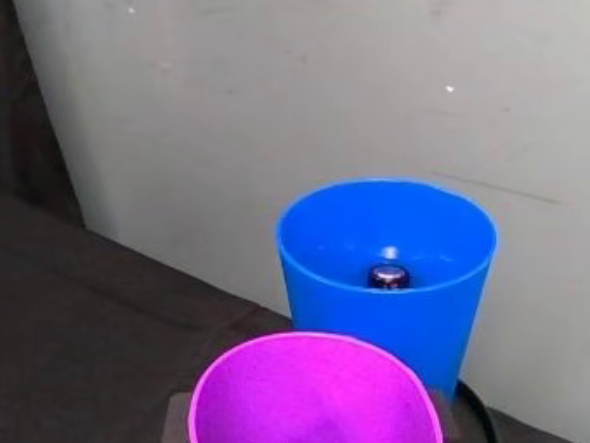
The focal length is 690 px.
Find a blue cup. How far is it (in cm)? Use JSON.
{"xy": [351, 228], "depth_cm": 23.0}
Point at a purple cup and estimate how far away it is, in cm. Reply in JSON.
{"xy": [316, 433], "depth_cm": 16.2}
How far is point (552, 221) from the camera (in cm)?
62.0
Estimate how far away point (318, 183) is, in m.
0.773
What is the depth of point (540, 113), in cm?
58.0
